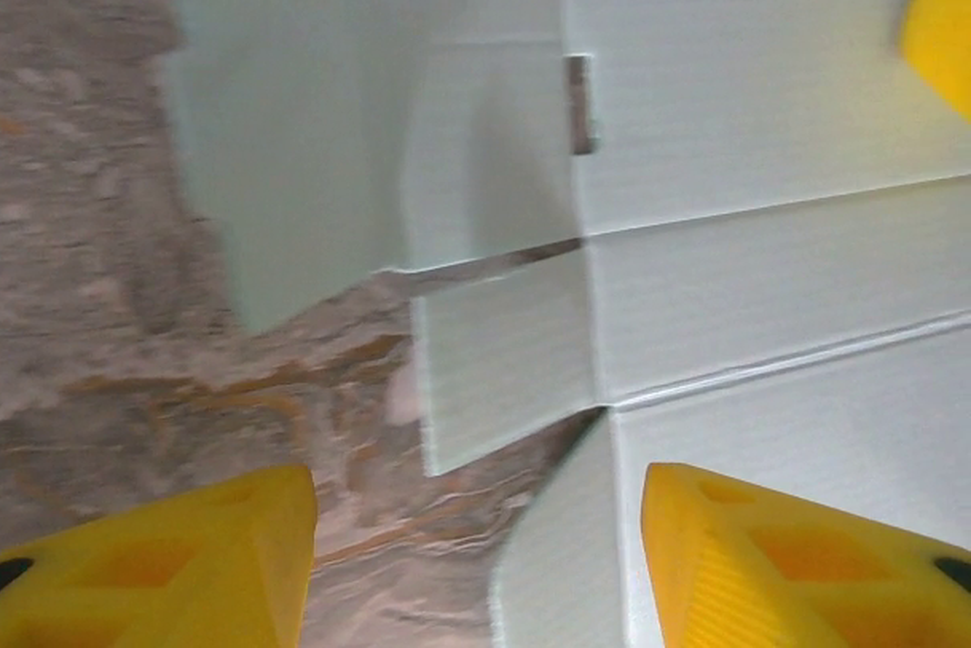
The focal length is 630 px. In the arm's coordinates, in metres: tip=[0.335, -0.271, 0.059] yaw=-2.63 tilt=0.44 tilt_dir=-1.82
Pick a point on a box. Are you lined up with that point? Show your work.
Box: pixel (501, 361)
Going straight down, the gripper lands at: (416, 407)
Gap right in the image ≈ 0.019 m
Gap up in the image ≈ 0.009 m
Image right, in the arm's axes = (cos(yaw), sin(yaw)) = (cos(-2.63), sin(-2.63)) = (-0.872, -0.490)
Image up, in the arm's axes = (-sin(yaw), cos(yaw)) = (0.490, -0.872)
Move = gap right × image right + gap up × image up = 0.019 × (-0.872, -0.490) + 0.009 × (0.490, -0.872) = (-0.012, -0.017) m
Goal = tip + move = (0.335, -0.271) + (-0.012, -0.017) = (0.323, -0.288) m
Distance to move = √((-0.012)² + (-0.017)²) = 0.021 m
Lined up (within 0.02 m)? 0.021 ≥ 0.02, so no
